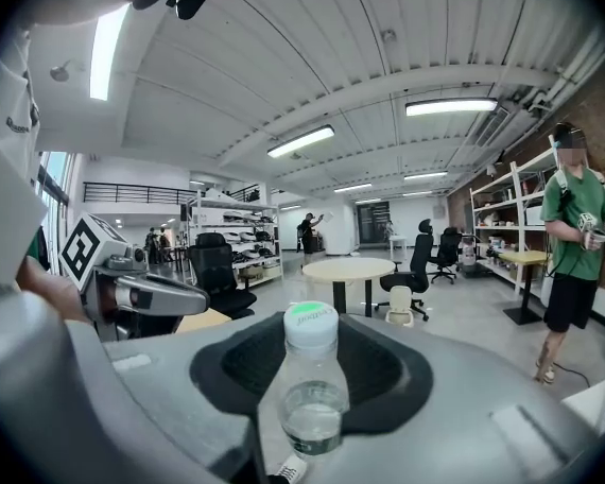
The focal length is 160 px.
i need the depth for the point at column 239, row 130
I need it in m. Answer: 2.194
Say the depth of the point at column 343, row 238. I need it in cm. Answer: 521.7
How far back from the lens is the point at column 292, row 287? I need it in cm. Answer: 340.8
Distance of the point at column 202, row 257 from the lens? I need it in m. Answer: 1.585
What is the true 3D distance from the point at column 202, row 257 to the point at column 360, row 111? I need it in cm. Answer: 284.2
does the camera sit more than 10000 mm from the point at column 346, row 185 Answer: no
